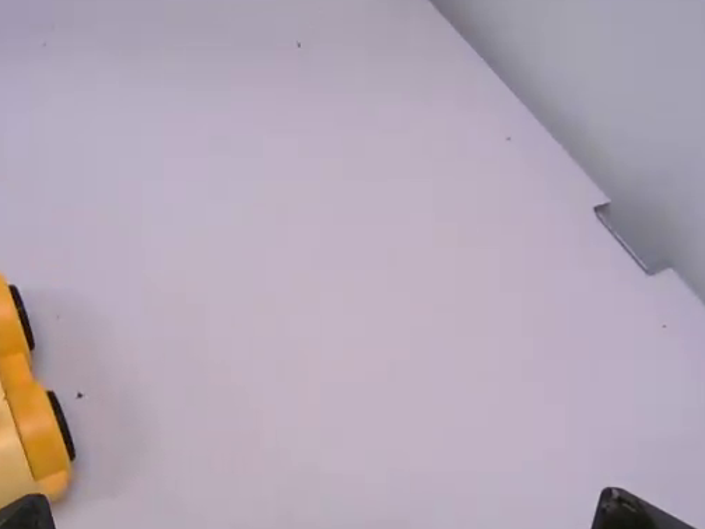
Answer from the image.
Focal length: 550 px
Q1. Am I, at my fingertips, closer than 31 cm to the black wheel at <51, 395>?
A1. yes

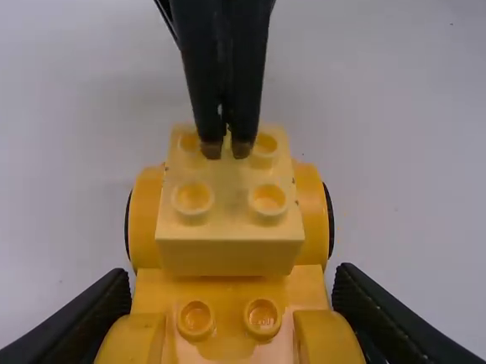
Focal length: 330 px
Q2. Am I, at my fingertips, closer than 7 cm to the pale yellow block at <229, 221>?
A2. yes

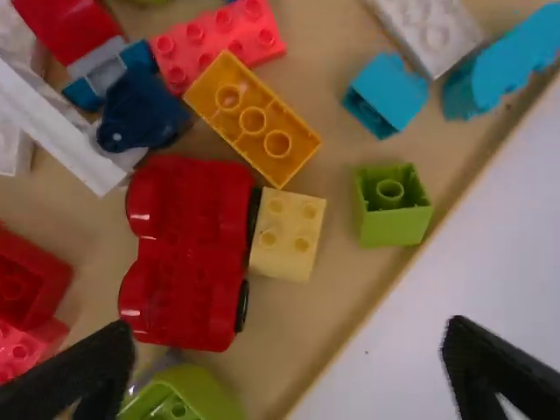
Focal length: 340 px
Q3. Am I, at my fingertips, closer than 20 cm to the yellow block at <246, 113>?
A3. yes

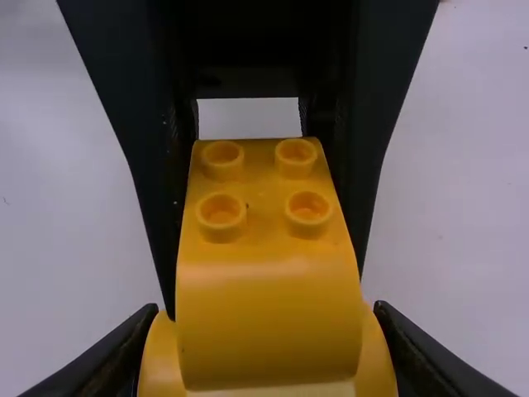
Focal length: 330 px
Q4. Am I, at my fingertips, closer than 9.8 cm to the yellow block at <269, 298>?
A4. yes

